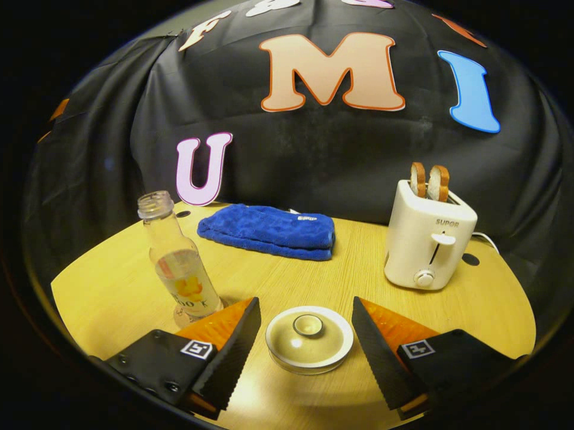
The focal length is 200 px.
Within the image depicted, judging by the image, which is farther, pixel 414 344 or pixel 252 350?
pixel 252 350

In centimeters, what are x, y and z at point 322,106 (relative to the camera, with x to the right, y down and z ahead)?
(8.7, -33.9, 44.1)

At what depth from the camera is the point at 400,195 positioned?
295mm

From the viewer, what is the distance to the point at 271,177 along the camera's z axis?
2.041ft

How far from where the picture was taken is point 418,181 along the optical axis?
0.276m

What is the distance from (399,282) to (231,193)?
0.654m

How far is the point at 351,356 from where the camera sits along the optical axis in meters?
0.163

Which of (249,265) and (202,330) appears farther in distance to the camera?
(249,265)

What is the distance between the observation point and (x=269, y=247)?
409 millimetres

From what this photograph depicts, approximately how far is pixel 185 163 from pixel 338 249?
0.674 m

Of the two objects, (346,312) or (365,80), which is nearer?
(346,312)

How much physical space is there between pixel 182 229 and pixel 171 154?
0.465 metres

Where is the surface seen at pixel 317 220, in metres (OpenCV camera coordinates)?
(0.080, 0.015, 0.502)

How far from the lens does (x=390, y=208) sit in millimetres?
490

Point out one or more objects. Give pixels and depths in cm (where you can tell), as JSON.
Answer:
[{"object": "toaster", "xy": [427, 239], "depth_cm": 21.7}, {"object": "water bottle", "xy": [178, 260]}, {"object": "folded blue cloth", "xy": [268, 232], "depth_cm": 44.4}, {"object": "lidded teacup", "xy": [309, 339], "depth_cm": 14.8}, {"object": "table", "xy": [105, 286]}]

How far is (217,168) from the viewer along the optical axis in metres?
0.629

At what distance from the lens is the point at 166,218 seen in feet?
0.555

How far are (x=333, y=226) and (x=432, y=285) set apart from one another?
29.0cm
